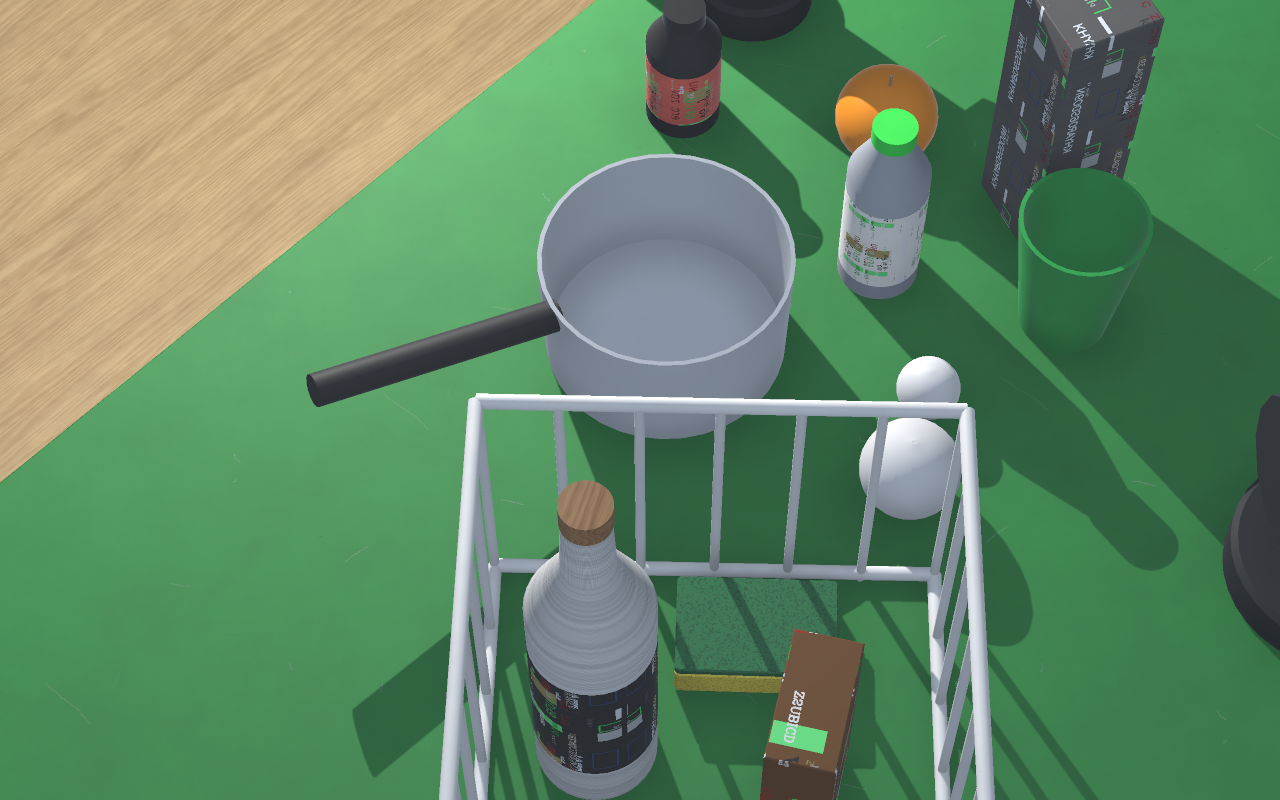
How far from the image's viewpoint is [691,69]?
175.6 centimetres

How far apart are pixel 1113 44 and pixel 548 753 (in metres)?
0.567

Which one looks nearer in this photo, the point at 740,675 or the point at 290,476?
the point at 740,675

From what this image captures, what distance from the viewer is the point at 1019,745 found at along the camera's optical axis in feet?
5.142

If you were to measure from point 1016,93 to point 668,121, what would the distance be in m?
0.264

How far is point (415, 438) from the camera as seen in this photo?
168.8 cm

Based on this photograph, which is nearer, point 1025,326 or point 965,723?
point 965,723

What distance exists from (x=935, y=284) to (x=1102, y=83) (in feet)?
0.667

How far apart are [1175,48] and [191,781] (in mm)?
892

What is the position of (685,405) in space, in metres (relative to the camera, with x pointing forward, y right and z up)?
(1.452, 0.026, -0.003)

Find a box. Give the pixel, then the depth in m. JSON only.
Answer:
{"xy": [1068, 93], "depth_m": 1.611}

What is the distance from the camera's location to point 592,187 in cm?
169.4

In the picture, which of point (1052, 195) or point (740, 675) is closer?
point (740, 675)

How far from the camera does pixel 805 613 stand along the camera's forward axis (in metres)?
1.582

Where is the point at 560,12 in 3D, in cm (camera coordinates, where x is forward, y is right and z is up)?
(296.1, -9.4, 45.6)

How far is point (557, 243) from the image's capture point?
5.564ft

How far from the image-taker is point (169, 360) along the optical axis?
1.722m

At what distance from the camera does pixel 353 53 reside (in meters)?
2.929

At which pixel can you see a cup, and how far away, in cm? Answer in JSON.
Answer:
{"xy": [1079, 239], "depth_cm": 171.5}
